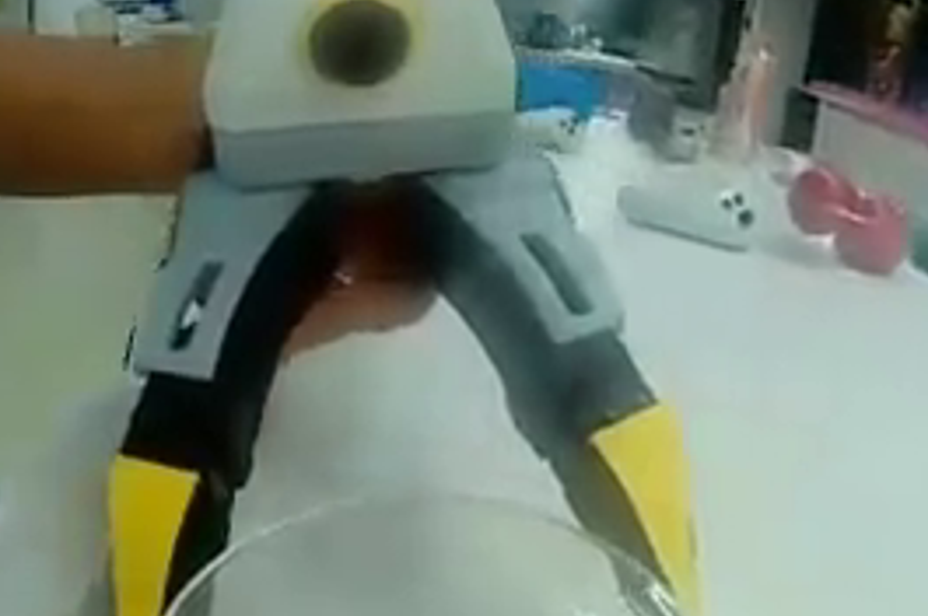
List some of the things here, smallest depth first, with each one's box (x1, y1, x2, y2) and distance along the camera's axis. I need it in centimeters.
1. red apple: [788, 164, 858, 234]; 57.8 cm
2. red apple: [833, 196, 910, 276]; 58.2 cm

